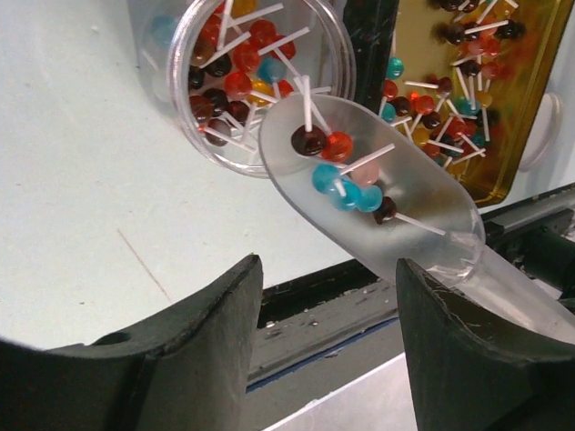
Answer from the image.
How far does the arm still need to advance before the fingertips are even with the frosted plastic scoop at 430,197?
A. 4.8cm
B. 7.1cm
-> A
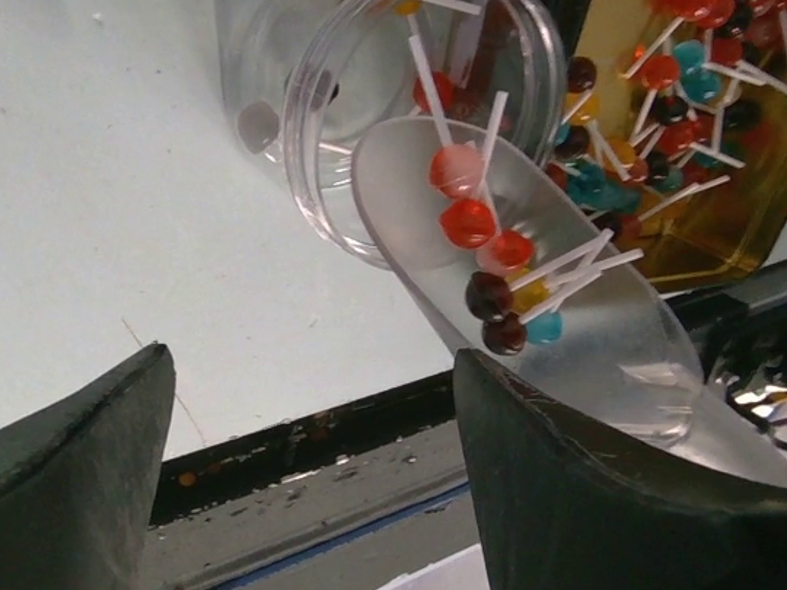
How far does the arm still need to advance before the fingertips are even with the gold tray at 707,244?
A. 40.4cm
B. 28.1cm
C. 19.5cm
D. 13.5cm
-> D
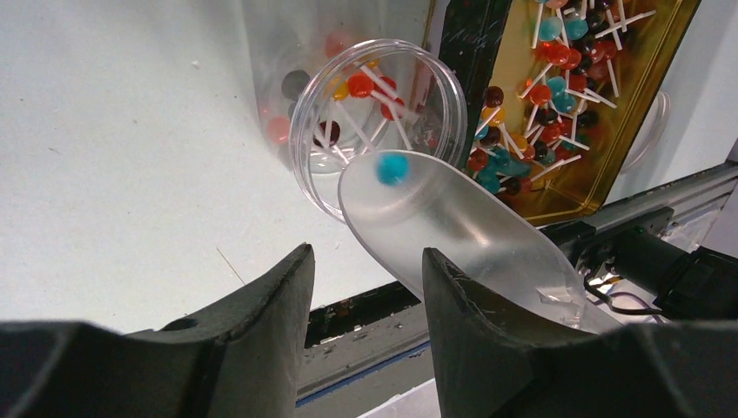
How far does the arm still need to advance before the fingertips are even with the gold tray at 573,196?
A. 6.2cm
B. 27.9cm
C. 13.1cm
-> C
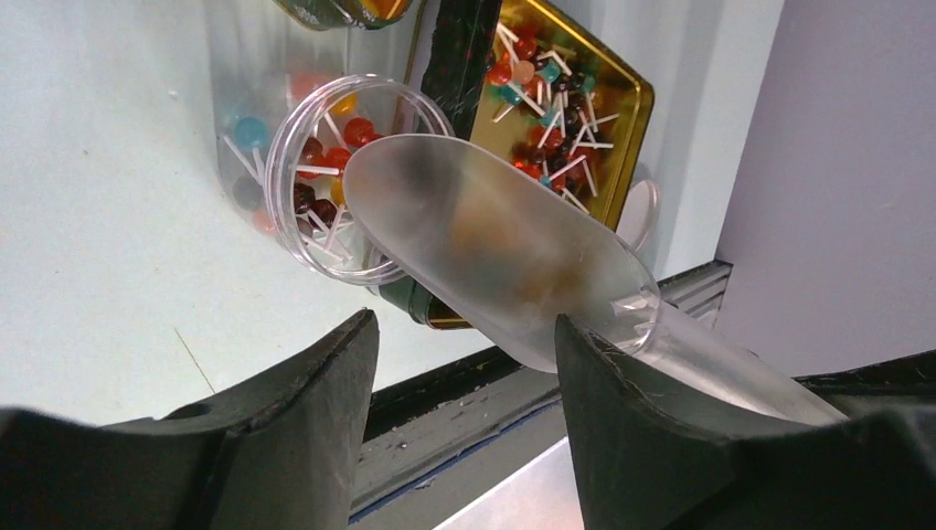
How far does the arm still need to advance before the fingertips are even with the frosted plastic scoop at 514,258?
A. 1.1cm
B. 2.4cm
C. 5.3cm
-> B
